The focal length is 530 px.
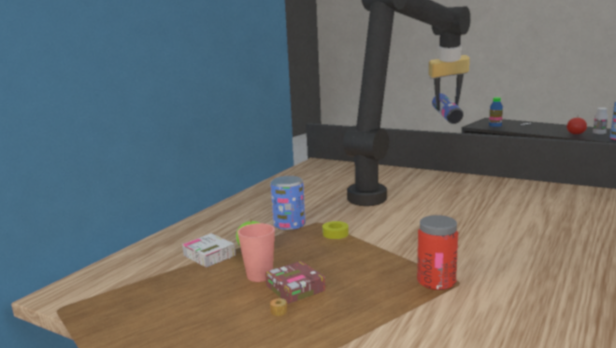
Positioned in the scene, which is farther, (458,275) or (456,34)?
(456,34)

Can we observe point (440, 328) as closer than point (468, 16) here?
Yes

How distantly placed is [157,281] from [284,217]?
1.051 feet

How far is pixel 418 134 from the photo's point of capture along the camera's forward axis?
160.4cm

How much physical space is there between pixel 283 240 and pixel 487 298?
446 millimetres

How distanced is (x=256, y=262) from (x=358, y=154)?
0.47 m

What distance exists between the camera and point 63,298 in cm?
95.3

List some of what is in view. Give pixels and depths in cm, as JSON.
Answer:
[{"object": "box", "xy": [208, 250], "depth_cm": 105.5}, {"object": "jar", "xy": [437, 252], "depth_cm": 89.2}, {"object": "can", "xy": [288, 202], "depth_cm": 118.3}, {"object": "gear", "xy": [279, 307], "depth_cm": 85.9}]

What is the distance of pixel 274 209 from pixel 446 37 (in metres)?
0.75

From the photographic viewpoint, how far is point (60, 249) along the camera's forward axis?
111.0cm

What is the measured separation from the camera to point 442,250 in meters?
0.89

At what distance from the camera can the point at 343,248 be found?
3.609 feet

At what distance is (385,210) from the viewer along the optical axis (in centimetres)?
130.4

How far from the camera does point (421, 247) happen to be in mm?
911

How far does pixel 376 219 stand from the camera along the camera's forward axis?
49.15 inches

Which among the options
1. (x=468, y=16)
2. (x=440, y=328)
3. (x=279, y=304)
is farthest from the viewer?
(x=468, y=16)

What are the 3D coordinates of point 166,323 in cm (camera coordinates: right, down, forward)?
(-22.8, 24.2, 85.5)

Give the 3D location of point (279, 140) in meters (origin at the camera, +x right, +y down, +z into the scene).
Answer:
(-0.094, -0.112, 1.793)
